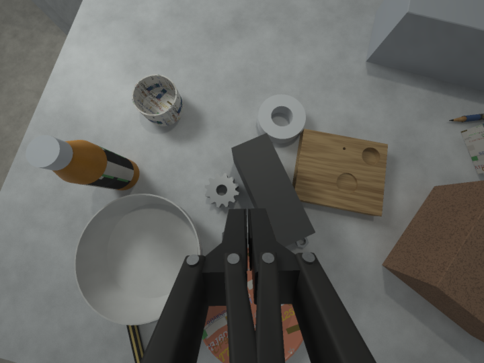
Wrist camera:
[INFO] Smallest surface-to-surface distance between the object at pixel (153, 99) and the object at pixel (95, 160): 2.6 inches
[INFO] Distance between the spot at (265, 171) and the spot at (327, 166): 4.2 inches
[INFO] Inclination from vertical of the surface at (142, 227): 90 deg
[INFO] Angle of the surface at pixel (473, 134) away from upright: 0 deg
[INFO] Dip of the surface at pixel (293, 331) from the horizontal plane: 25 deg
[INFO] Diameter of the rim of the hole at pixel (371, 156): 1.0 inches
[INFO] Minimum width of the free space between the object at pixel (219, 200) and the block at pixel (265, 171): 0.3 inches
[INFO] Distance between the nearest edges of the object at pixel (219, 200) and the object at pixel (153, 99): 4.3 inches
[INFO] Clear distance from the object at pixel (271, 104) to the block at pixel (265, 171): 0.8 inches
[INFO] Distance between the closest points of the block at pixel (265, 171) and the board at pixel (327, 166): 0.3 inches
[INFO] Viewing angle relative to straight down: 8 deg
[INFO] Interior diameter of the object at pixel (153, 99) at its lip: 2.3 inches
